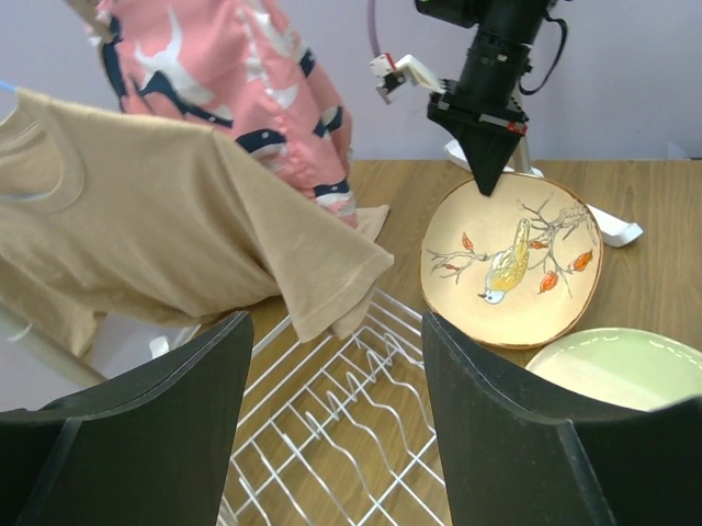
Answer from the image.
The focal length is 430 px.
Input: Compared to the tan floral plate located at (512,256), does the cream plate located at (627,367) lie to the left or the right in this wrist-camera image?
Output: right
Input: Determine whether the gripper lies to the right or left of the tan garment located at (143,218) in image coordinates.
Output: right
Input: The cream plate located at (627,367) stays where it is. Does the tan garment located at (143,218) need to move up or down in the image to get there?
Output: down
